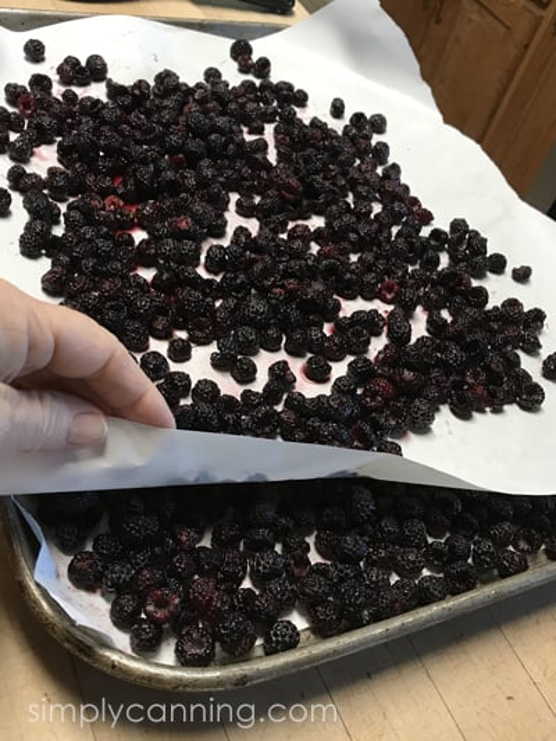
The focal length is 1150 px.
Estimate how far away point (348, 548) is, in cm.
38.5
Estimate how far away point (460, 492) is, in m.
0.425
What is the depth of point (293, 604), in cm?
37.2
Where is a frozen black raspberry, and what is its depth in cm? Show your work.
Location: (235, 634)
Opposite edges: (228, 612), (243, 655)
Apparent size = √((243 − 228)² + (655 − 612)²) = 46 px
Real size ≈ 1.4 cm
Distance from the camera = focal length × real size ÷ apparent size = 1150 × 1.4 ÷ 46 = 35.0 cm
